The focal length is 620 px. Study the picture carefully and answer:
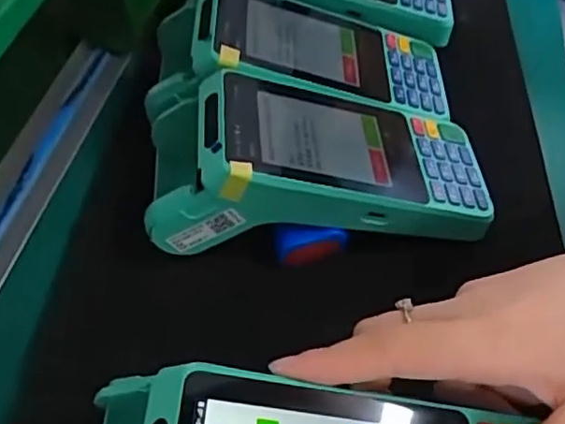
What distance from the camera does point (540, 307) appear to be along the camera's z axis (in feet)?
0.667

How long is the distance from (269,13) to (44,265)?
0.629ft

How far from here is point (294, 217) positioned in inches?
11.57

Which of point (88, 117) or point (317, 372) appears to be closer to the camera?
point (317, 372)

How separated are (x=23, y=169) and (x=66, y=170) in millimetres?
25

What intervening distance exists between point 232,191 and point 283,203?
0.086ft

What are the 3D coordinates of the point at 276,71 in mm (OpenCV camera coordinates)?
(-3, -72, 327)

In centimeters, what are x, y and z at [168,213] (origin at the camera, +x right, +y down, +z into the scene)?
(-5.2, 0.1, 28.6)

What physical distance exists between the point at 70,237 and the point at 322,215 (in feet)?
0.447

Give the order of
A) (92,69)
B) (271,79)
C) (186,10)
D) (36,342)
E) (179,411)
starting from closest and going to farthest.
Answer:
(179,411) → (36,342) → (271,79) → (186,10) → (92,69)

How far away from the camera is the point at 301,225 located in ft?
0.977

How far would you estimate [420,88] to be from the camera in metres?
0.365

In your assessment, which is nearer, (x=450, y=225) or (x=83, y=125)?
(x=450, y=225)

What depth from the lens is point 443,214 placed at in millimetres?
304

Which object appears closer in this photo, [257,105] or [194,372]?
[194,372]

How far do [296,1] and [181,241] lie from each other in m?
0.166

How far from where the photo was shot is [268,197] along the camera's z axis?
0.283m

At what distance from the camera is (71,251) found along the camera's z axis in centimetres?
32.4

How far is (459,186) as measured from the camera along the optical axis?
31.6 cm

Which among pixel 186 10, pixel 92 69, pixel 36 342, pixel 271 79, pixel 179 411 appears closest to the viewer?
pixel 179 411

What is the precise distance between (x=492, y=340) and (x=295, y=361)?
6.7 cm

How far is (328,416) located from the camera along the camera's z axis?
0.205 m

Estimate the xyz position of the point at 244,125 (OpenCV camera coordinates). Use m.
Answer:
(-0.017, -0.039, 0.292)
